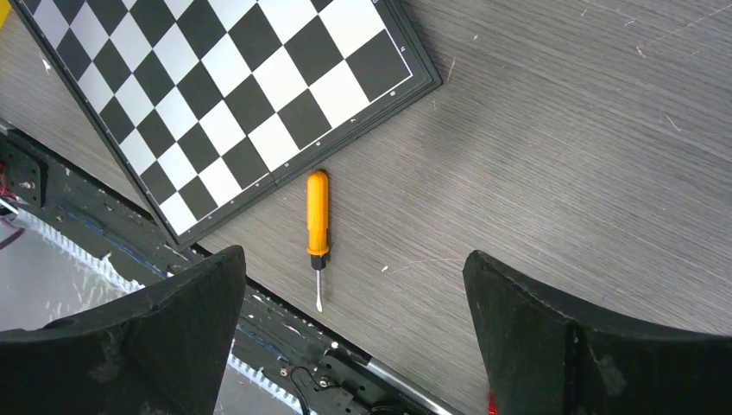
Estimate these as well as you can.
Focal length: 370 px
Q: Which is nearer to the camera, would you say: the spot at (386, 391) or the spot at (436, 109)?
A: spot at (436, 109)
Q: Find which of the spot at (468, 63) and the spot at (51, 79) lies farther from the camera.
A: spot at (51, 79)
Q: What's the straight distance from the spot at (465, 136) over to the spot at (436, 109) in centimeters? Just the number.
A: 3
